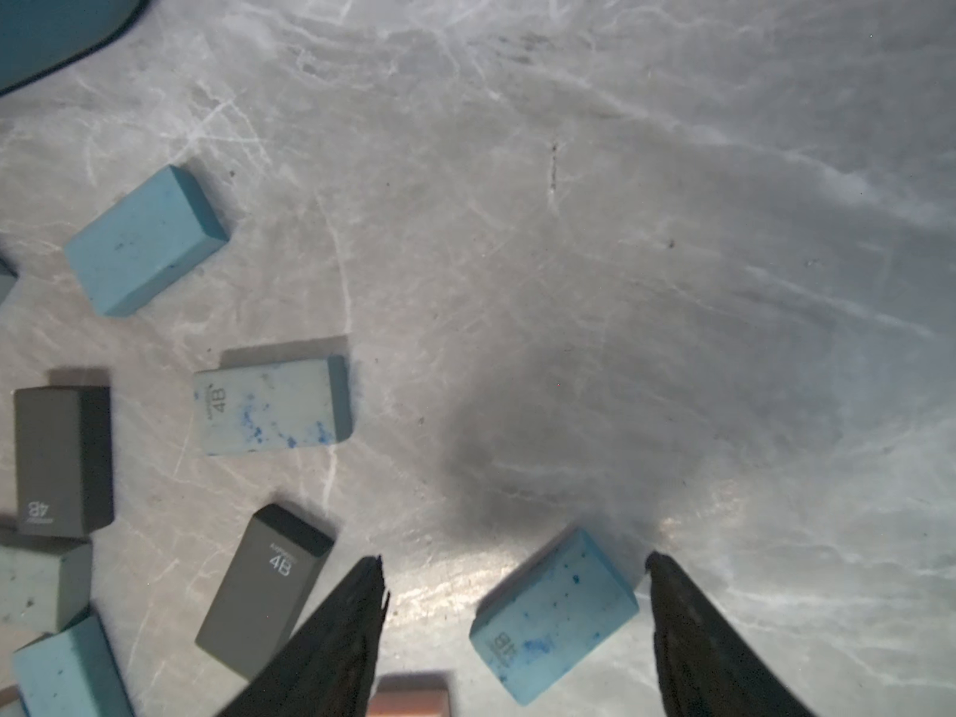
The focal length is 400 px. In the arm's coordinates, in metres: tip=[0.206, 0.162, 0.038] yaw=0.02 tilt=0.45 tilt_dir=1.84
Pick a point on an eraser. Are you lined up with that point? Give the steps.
Eraser: pixel (554, 615)
Where the gripper would land: (530, 523)
Error right in the picture ≈ 0.009 m
Error up in the picture ≈ -0.018 m
Picture right, in the arm's axes = (cos(yaw), sin(yaw)) = (cos(0.02), sin(0.02)) = (1.000, 0.020)
Picture up, in the arm's axes = (-sin(yaw), cos(yaw)) = (-0.020, 1.000)
Move = error right * picture right + error up * picture up = 0.009 * (1.000, 0.020) + (-0.018) * (-0.020, 1.000) = (0.009, -0.018) m
Goal = tip + move = (0.206, 0.162) + (0.009, -0.018) = (0.215, 0.144) m
Length of the move = sqrt(0.009^2 + (-0.018)^2) = 0.02012 m
Lined up (within 0.02 m)? 0.02012 >= 0.02, so no
